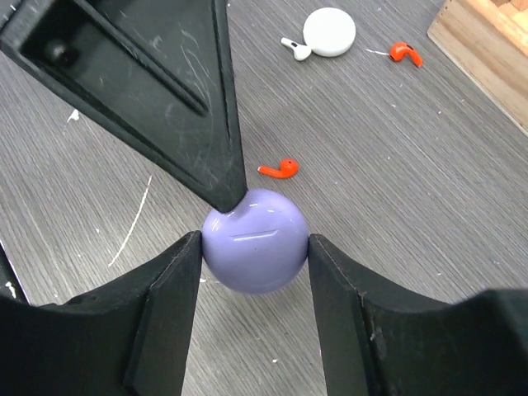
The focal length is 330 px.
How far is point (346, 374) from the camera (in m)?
0.085
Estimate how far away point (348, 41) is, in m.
0.300
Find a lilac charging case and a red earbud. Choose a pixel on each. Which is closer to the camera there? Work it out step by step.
Lilac charging case: at (254, 235), depth: about 13.8 cm
Red earbud: at (277, 173), depth: about 26.7 cm
Depths: 13.8 < 26.7
Answer: lilac charging case
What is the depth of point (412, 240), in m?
0.257
